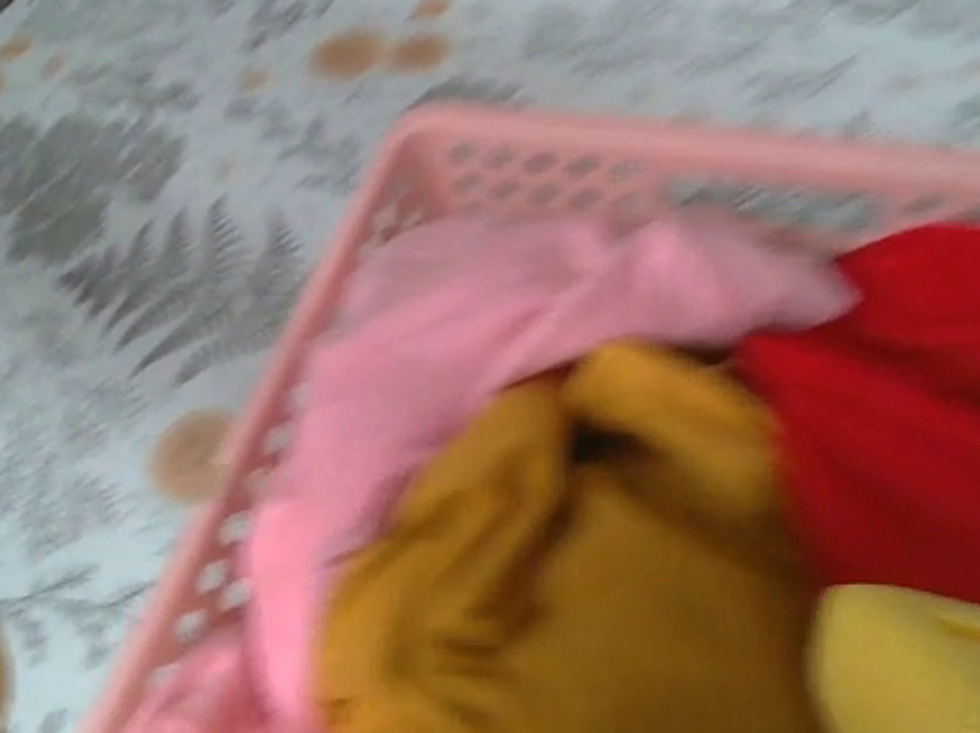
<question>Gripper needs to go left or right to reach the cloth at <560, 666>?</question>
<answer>Right</answer>
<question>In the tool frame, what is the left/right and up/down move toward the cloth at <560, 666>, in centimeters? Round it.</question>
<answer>Right by 3 cm, down by 6 cm</answer>
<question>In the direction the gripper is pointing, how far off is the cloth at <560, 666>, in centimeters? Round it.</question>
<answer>5 cm</answer>
